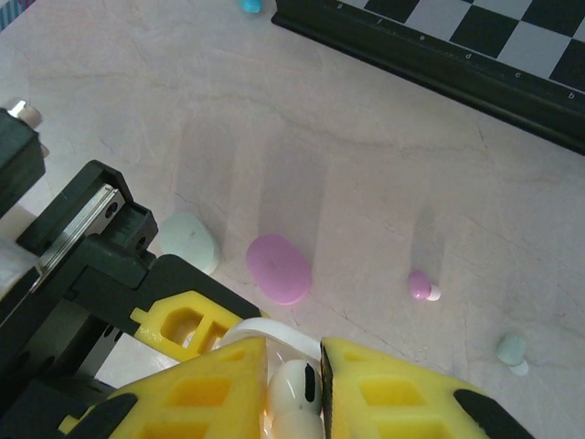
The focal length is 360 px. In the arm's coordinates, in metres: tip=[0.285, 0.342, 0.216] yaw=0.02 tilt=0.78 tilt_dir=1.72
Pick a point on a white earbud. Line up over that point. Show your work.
White earbud: pixel (294, 389)
Where the gripper would land: (293, 356)
Error right in the picture ≈ 0.001 m
Error up in the picture ≈ -0.007 m
Picture right, in the arm's axes = (cos(yaw), sin(yaw)) = (cos(0.02), sin(0.02)) = (1.000, 0.020)
Picture up, in the arm's axes = (-sin(yaw), cos(yaw)) = (-0.020, 1.000)
Move = error right * picture right + error up * picture up = 0.001 * (1.000, 0.020) + (-0.007) * (-0.020, 1.000) = (0.001, -0.007) m
Goal = tip + move = (0.285, 0.342) + (0.001, -0.007) = (0.286, 0.335) m
Distance to move = sqrt(0.001^2 + (-0.007)^2) = 0.007 m
Lined up before the move (within 0.02 m)? 0.007 < 0.02, so yes
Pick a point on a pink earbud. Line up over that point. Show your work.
Pink earbud: pixel (420, 285)
Where the gripper would land: (293, 356)
Error right in the picture ≈ 0.074 m
Error up in the picture ≈ 0.040 m
Picture right, in the arm's axes = (cos(yaw), sin(yaw)) = (cos(0.02), sin(0.02)) = (1.000, 0.020)
Picture up, in the arm's axes = (-sin(yaw), cos(yaw)) = (-0.020, 1.000)
Move = error right * picture right + error up * picture up = 0.074 * (1.000, 0.020) + 0.040 * (-0.020, 1.000) = (0.073, 0.041) m
Goal = tip + move = (0.285, 0.342) + (0.073, 0.041) = (0.358, 0.383) m
Distance to move = sqrt(0.073^2 + 0.041^2) = 0.084 m
Lined up before the move (within 0.02 m)? 0.084 >= 0.02, so no
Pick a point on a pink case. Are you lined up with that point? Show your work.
Pink case: pixel (278, 267)
Where the gripper would land: (293, 356)
Error right in the picture ≈ -0.033 m
Error up in the picture ≈ 0.056 m
Picture right, in the arm's axes = (cos(yaw), sin(yaw)) = (cos(0.02), sin(0.02)) = (1.000, 0.020)
Picture up, in the arm's axes = (-sin(yaw), cos(yaw)) = (-0.020, 1.000)
Move = error right * picture right + error up * picture up = -0.033 * (1.000, 0.020) + 0.056 * (-0.020, 1.000) = (-0.034, 0.055) m
Goal = tip + move = (0.285, 0.342) + (-0.034, 0.055) = (0.251, 0.397) m
Distance to move = sqrt((-0.034)^2 + 0.055^2) = 0.065 m
Lined up (within 0.02 m)? 0.065 >= 0.02, so no
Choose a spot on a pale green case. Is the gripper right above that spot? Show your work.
Pale green case: pixel (187, 240)
Where the gripper would land: (293, 356)
Error right in the picture ≈ -0.109 m
Error up in the picture ≈ 0.081 m
Picture right, in the arm's axes = (cos(yaw), sin(yaw)) = (cos(0.02), sin(0.02)) = (1.000, 0.020)
Picture up, in the arm's axes = (-sin(yaw), cos(yaw)) = (-0.020, 1.000)
Move = error right * picture right + error up * picture up = -0.109 * (1.000, 0.020) + 0.081 * (-0.020, 1.000) = (-0.111, 0.079) m
Goal = tip + move = (0.285, 0.342) + (-0.111, 0.079) = (0.174, 0.421) m
Distance to move = sqrt((-0.111)^2 + 0.079^2) = 0.136 m
Lined up (within 0.02 m)? 0.136 >= 0.02, so no
